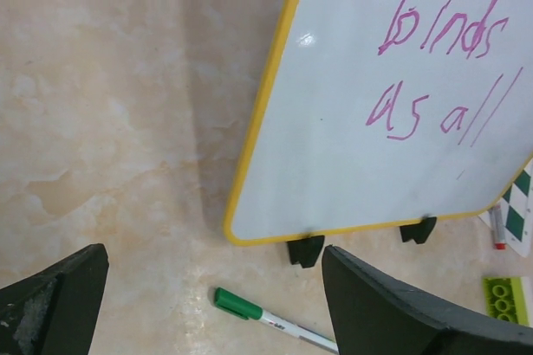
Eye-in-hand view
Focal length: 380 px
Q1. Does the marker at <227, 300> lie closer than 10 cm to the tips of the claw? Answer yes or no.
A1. no

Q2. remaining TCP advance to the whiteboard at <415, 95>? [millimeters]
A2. about 149 mm

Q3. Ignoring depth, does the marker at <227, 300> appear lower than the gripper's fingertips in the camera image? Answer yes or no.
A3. yes

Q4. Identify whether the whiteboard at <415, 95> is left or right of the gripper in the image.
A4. right

